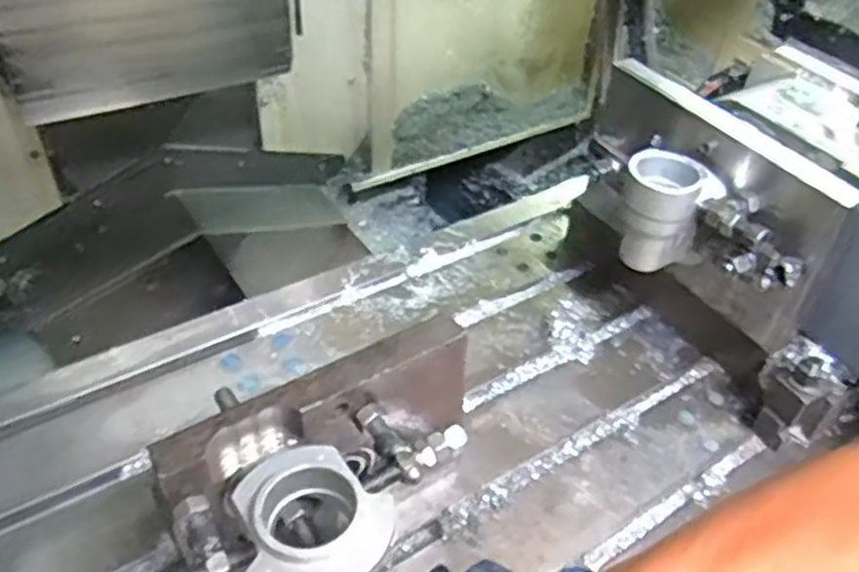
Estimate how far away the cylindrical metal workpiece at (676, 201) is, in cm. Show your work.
Opposite edges: (654, 147), (654, 272)
True size ≈ 12.8 cm
Apparent size = 272 − 147 = 125 px
Focal length ≈ 750 px
Distance from the camera = focal length × true size / apparent size = 750 × 12.8 / 125 = 76.8 cm
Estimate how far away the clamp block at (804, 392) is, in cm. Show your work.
Opposite edges: (833, 357), (762, 440)
True size ≈ 11.9 cm
Apparent size = √((833 − 762)² + (440 − 357)²) = 109 px
Distance from the camera = focal length × true size / apparent size = 750 × 11.9 / 109 = 81.9 cm
